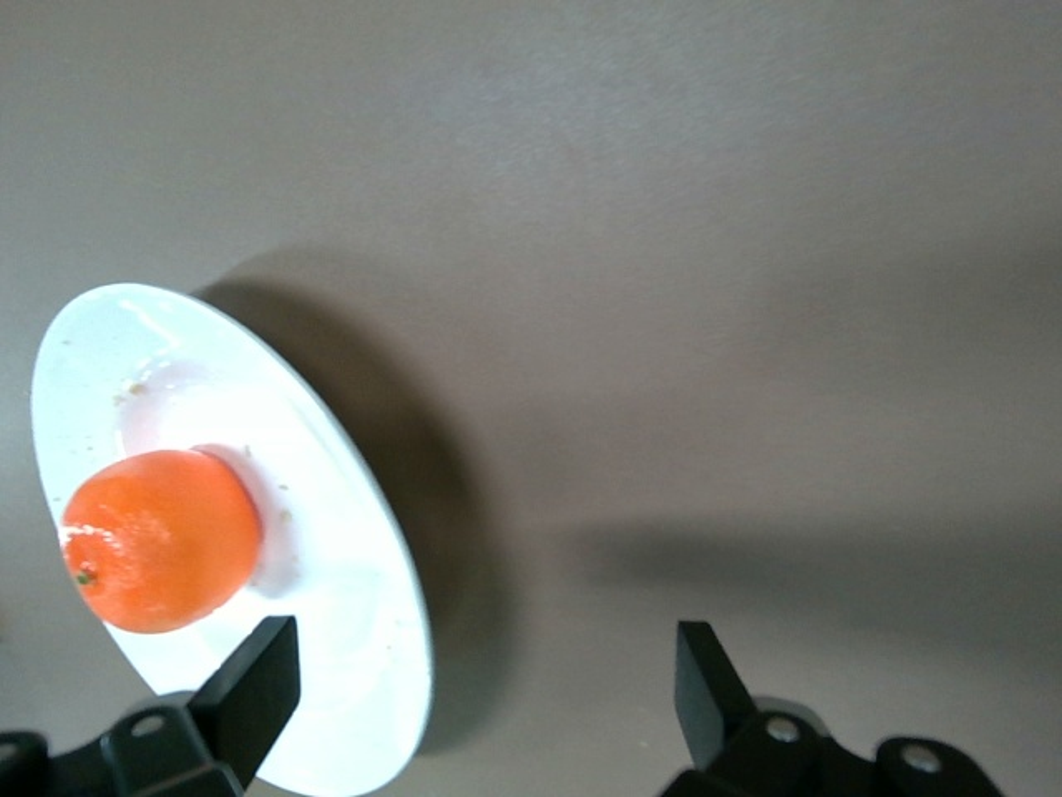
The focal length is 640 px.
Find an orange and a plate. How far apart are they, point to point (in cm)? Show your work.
Orange: pixel (160, 530), depth ≈ 23.5 cm
Plate: pixel (141, 369), depth ≈ 25.5 cm
Offset in the image plane ≈ 6.3 cm
Depth offset = 25.5 − 23.5 = 2.0 cm
Total distance = √(offset in the image plane² + depth offset²) = √(6.3² + 2.0²) = 6.6 cm
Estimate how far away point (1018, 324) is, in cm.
13.4
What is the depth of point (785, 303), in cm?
15.5
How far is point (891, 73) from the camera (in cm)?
13.1
